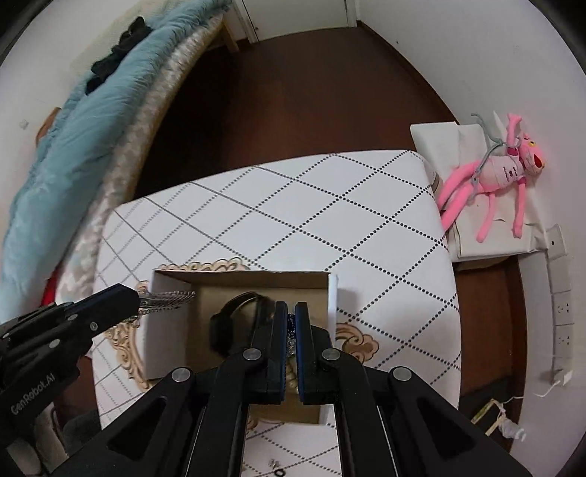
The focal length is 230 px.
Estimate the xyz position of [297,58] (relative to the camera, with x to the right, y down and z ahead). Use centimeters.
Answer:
(3.1, -116.6, 115.4)

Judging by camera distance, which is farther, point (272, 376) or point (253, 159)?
point (253, 159)

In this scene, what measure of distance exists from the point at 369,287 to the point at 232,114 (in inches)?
44.97

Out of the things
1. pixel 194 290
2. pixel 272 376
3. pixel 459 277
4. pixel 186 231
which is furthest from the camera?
pixel 459 277

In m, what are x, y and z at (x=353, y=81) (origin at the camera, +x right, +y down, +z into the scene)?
(0.319, -0.828, 0.970)

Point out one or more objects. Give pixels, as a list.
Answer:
- open brown cardboard box (240, 283)
- pink stuffed toy (493, 175)

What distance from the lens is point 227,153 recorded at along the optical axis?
0.943m

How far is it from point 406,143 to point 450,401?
0.893m

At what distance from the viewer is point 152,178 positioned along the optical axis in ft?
3.329

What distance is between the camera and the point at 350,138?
841 millimetres

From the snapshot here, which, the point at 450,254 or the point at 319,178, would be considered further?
the point at 450,254

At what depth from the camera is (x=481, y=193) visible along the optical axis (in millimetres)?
470

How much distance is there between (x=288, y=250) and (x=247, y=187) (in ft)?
0.342

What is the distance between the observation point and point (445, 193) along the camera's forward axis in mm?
460

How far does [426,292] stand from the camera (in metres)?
0.204

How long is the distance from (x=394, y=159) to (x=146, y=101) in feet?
2.350

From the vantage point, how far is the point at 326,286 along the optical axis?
0.215m

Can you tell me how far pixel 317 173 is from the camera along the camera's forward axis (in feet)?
0.909
